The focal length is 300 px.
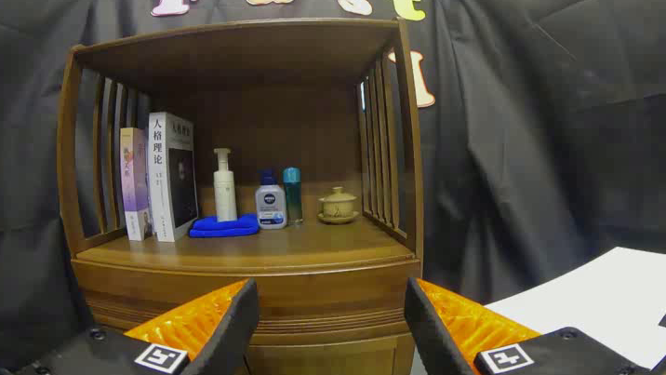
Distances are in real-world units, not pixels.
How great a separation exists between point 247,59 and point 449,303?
0.55 meters

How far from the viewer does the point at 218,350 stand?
0.08 m

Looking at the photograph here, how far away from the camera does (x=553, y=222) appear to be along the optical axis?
2.502 feet

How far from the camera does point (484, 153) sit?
3.429 feet

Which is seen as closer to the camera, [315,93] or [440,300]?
[440,300]

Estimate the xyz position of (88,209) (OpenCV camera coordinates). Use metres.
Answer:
(-0.816, 0.108, 0.779)

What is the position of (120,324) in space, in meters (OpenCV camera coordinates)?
(-0.330, 0.255, 0.342)

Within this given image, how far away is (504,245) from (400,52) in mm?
880

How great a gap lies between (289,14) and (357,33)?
3.561 ft

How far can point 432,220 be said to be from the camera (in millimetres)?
1231

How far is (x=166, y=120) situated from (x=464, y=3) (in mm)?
1499

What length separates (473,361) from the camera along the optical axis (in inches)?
2.75

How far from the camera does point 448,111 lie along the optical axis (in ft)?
4.11

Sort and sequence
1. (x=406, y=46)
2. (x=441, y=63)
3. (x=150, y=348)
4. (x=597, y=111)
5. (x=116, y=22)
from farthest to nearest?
(x=441, y=63) → (x=116, y=22) → (x=597, y=111) → (x=406, y=46) → (x=150, y=348)

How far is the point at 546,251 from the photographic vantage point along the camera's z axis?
77.0 cm

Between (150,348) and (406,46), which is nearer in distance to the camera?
(150,348)

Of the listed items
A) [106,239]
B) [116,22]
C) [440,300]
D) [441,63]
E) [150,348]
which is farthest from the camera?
[441,63]

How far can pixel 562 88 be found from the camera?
71.7 centimetres

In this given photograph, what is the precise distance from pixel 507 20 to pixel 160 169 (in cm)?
131.8

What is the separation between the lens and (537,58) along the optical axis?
801mm

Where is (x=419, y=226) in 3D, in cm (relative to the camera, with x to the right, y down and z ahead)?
(11.3, 6.1, 39.1)

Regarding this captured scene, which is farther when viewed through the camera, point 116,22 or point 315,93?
point 116,22

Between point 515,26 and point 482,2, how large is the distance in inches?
12.36
